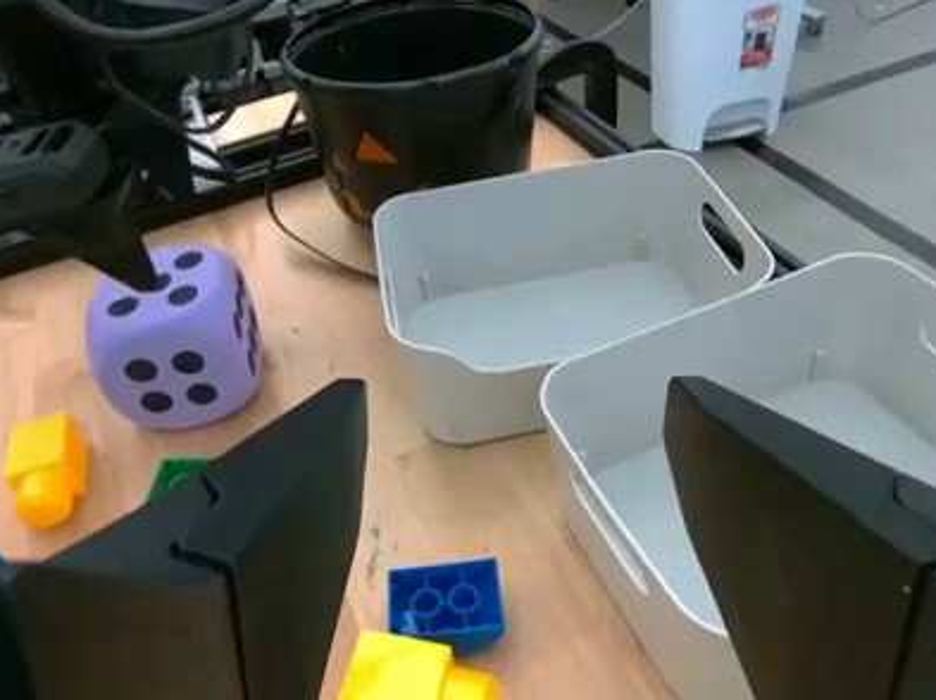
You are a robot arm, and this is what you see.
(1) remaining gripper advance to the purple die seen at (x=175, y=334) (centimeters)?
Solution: 27 cm
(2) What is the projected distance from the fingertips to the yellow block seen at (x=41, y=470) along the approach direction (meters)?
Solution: 0.24 m
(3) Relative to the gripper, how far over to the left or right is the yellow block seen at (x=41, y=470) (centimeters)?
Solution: 22 cm left
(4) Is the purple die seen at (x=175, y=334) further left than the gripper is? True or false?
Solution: True
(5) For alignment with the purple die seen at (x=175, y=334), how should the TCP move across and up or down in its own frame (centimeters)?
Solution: 15 cm left, 11 cm down
